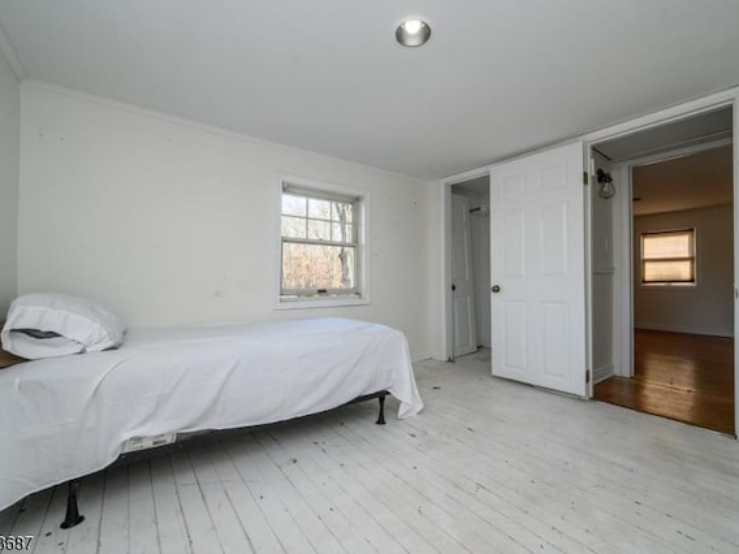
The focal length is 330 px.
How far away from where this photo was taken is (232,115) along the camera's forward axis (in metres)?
2.69

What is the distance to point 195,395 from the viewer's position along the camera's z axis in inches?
71.8

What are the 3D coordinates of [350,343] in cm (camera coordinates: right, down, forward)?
(-13, 49, 242)

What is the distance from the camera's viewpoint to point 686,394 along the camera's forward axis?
10.0 ft

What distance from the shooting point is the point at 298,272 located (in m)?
3.50

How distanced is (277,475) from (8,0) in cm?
271

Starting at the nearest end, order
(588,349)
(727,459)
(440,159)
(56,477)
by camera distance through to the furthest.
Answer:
(56,477) → (727,459) → (588,349) → (440,159)

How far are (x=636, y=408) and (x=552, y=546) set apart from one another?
2.07m

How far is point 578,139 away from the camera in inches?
119

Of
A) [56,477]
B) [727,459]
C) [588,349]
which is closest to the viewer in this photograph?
[56,477]

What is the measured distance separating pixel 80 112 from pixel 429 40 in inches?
95.7

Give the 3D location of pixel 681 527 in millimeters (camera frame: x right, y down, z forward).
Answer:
(1379, 1107, 1426)

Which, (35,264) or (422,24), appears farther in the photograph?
(35,264)

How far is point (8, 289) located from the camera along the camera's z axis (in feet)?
6.81

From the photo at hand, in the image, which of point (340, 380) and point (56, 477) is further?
point (340, 380)

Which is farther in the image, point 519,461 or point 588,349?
point 588,349

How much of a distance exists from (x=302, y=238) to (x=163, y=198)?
4.14ft

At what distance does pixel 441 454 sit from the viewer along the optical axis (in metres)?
2.09

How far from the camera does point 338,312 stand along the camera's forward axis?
3656 millimetres

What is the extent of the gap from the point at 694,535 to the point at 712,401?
2.25 meters

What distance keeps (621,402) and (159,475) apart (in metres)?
3.58

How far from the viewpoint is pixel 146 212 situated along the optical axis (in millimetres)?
2617

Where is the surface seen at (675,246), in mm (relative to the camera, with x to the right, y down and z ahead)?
(6481, -646, 6815)
